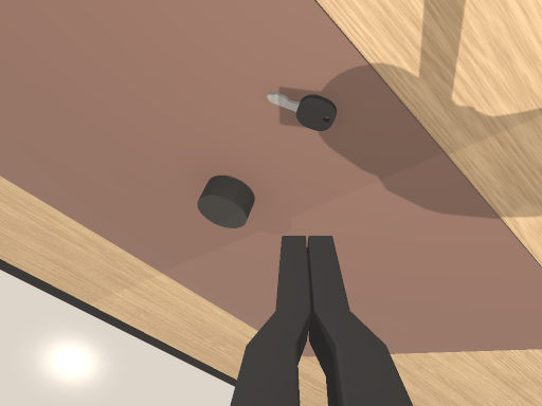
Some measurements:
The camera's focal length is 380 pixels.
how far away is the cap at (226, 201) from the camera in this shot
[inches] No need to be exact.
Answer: 11
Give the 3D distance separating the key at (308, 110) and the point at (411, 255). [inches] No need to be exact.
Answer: 6
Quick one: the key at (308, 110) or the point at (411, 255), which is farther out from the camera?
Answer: point at (411, 255)
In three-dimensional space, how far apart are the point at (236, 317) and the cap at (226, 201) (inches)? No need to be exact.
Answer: 12
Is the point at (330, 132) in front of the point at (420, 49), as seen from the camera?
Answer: Nope
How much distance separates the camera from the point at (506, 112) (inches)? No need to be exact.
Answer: 8
